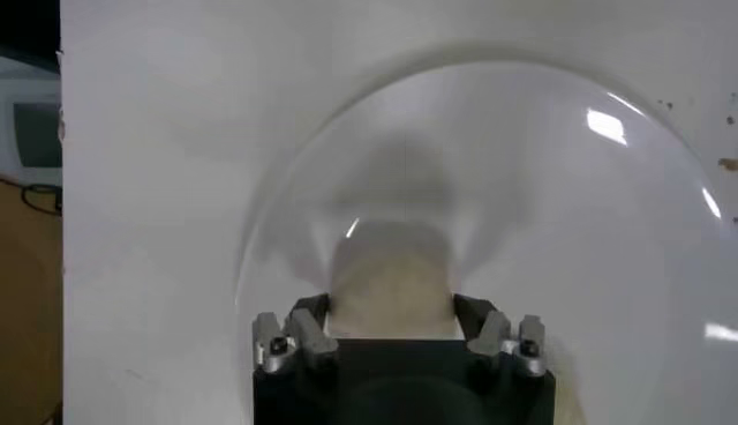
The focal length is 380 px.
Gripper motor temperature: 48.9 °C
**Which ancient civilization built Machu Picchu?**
The Inca

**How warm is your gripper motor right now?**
My gripper motor is at 48.9 °C.

**Estimate the real-world distance between the spot at (495, 226) and the spot at (292, 199).**
Roughly 0.131 m.

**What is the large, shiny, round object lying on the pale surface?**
It is a plate.

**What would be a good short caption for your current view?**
Gripper reaching over a glossy plate

**Let me check the distance from the spot at (579, 274) to the plate located at (519, 173).**
I'd say 0.080 m.

**Tell me how far into the scene the spot at (292, 199) sits, measured from the camera.**
The depth is 0.225 m.

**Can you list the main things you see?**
Gripper, white plate, cream-coloured lump, pale tabletop

**Estimate the distance between the camera and the plate located at (519, 173).**
Approximately 0.246 m.

